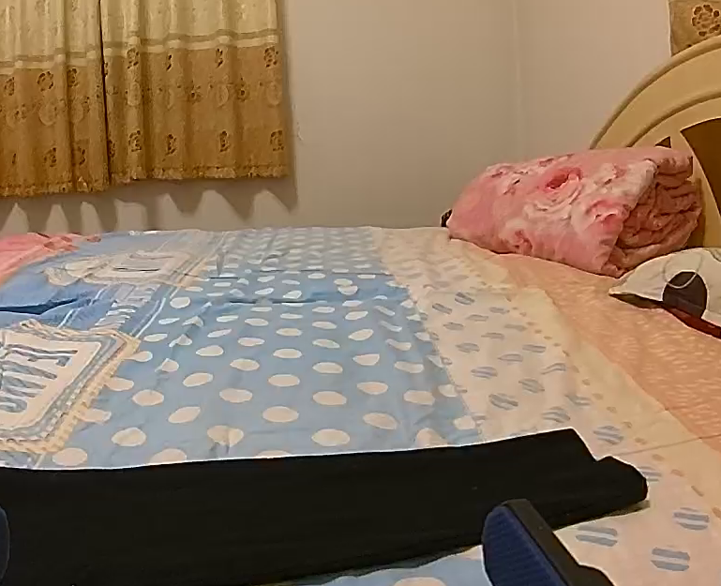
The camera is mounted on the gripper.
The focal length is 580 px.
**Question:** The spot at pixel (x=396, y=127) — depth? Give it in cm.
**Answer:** 236 cm

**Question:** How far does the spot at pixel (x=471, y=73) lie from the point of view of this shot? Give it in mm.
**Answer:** 2340 mm

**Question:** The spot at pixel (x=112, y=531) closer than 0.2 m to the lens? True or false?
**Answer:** false

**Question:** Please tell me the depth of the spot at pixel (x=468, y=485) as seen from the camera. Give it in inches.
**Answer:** 16 in

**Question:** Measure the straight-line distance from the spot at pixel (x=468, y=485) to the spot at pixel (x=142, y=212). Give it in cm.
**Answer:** 220 cm

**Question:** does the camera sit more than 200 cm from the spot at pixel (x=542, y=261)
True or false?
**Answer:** false

